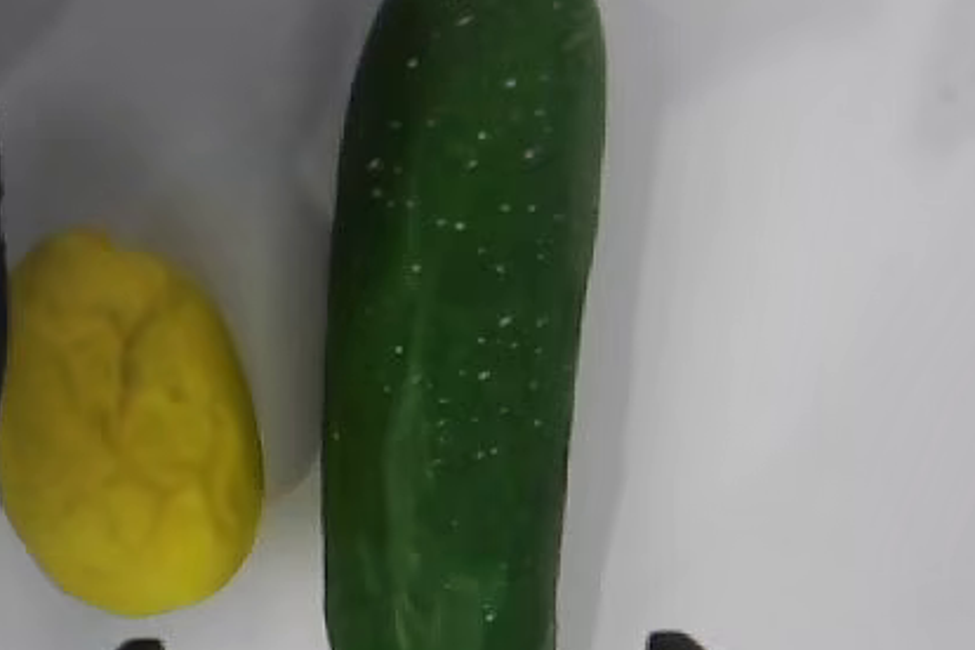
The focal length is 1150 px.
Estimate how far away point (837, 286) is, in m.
0.252
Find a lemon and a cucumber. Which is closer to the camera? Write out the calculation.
Lemon: pixel (123, 446), depth ≈ 23.2 cm
Cucumber: pixel (467, 187), depth ≈ 20.7 cm
Comparison: 20.7 < 23.2
Closer to the camera: cucumber
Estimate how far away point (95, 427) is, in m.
0.232
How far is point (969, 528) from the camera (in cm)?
25.6
